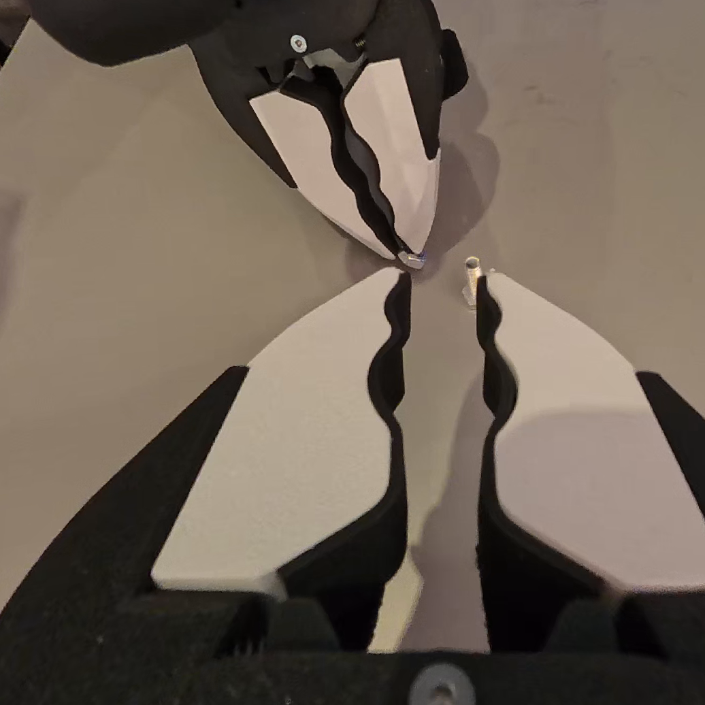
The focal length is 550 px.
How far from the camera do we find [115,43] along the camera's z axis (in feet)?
0.415

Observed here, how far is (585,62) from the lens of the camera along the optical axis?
29.3 cm

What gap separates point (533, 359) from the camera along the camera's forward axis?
3.61 inches

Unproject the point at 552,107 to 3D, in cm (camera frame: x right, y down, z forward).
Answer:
(11.7, -13.9, 28.6)

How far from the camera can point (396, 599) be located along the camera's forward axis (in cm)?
21.7

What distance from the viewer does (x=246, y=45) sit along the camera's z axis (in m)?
0.198

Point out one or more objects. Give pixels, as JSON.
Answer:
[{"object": "bolt", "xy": [471, 279]}, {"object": "nut", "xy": [413, 259]}]

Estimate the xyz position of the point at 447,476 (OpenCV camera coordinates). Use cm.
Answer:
(4.4, 5.1, 22.9)

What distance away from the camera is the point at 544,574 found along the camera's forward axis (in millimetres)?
66

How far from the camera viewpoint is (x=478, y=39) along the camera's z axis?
322mm

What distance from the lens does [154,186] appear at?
33.9 cm
